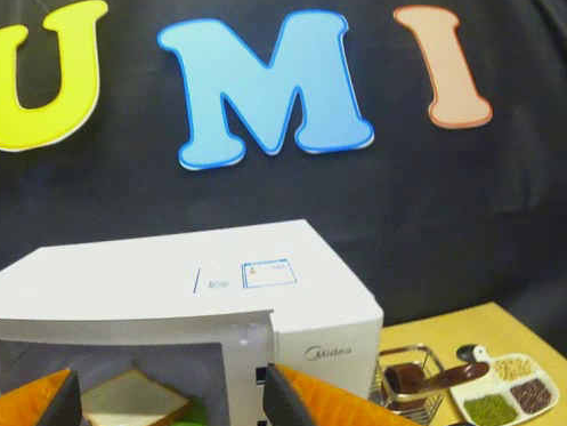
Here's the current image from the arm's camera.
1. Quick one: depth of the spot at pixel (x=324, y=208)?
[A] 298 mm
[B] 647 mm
[B]
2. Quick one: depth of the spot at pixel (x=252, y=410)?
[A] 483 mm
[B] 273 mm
[B]
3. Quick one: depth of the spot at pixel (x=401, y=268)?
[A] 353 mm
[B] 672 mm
[B]
